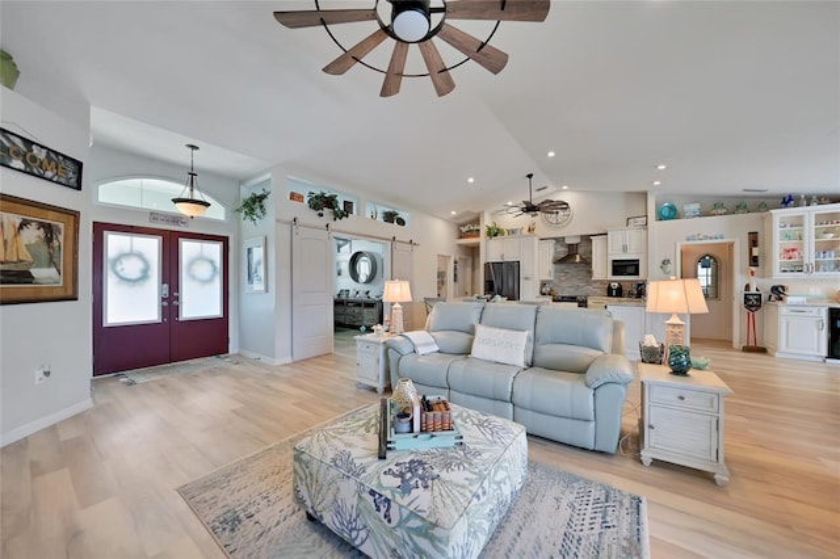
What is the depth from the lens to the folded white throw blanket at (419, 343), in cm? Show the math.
Edge pixels: (400, 335), (438, 350)
True size parallel to the image plane ≈ 43.0 cm
Apparent size = sqrt((438 - 400)^2 + (350 - 335)^2) = 41 px
Focal length ≈ 320 px
Depth = focal length * true size / apparent size = 320 * 43.0 / 41 = 335.6 cm
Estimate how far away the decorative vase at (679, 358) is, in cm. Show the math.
Edge pixels: (678, 344), (678, 375)
True size parallel to the image plane ≈ 21.6 cm
Apparent size = 375 - 344 = 31 px
Depth = focal length * true size / apparent size = 320 * 21.6 / 31 = 223.0 cm
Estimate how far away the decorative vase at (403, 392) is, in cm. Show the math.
Edge pixels: (391, 396), (419, 396)
True size parallel to the image plane ≈ 15.9 cm
Apparent size = 419 - 391 = 28 px
Depth = focal length * true size / apparent size = 320 * 15.9 / 28 = 181.7 cm
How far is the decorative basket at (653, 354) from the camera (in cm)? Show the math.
Edge pixels: (639, 352), (664, 352)
True size parallel to the image plane ≈ 19.5 cm
Apparent size = 664 - 639 = 25 px
Depth = focal length * true size / apparent size = 320 * 19.5 / 25 = 249.6 cm
